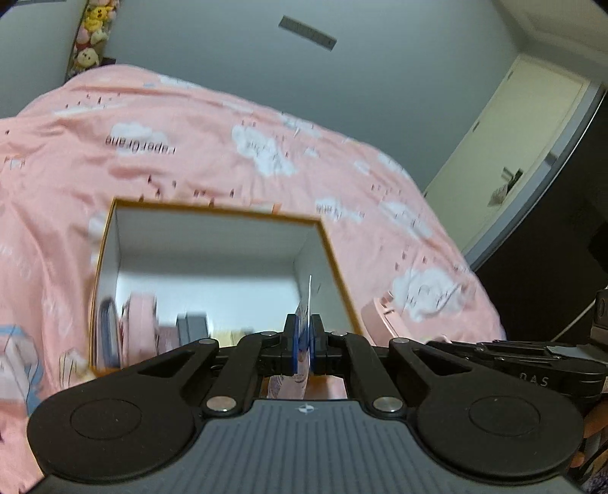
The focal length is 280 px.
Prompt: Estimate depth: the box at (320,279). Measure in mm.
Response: 419 millimetres

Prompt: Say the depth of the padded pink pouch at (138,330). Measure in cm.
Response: 21.3 centimetres

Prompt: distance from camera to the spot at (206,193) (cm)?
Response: 52.0 centimetres

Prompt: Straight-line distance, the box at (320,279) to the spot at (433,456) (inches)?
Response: 14.8 inches

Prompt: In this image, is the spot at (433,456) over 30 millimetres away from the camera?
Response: Yep

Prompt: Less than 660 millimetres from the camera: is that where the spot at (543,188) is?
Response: Nope

